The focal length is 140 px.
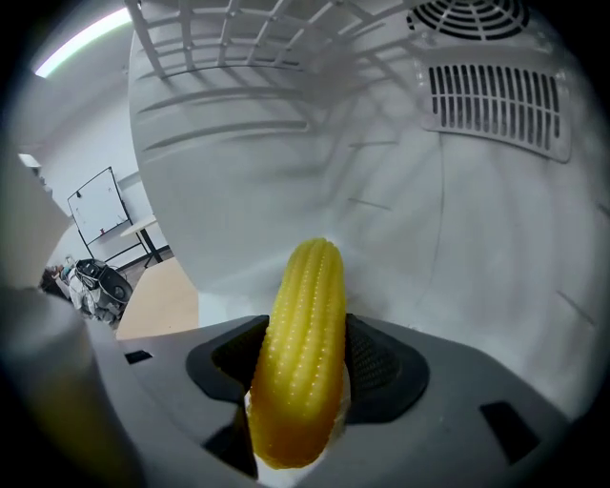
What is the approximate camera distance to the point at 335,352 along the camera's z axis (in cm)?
7.2

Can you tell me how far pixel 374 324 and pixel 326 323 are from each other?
29mm

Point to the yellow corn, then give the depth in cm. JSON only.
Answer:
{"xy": [300, 354], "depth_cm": 6.8}

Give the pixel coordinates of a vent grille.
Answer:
[496,100]

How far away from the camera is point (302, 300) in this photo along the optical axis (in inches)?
3.55

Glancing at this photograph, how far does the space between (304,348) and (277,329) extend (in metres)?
0.020

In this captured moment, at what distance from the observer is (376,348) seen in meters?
0.056

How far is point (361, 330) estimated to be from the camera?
69 mm

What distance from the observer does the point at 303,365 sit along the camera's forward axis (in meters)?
0.063

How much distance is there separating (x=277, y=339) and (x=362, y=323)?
51 millimetres

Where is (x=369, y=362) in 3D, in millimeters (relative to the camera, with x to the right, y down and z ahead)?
(33, 62, 59)

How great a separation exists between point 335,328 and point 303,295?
1.15 inches

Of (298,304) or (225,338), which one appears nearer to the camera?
(225,338)

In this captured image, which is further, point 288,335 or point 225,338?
point 288,335

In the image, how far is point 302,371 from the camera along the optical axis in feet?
0.201

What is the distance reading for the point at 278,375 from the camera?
0.199 ft

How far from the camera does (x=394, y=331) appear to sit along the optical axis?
2.38 inches

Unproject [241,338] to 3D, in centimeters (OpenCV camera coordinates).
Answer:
(-3.3, 4.9, 6.3)
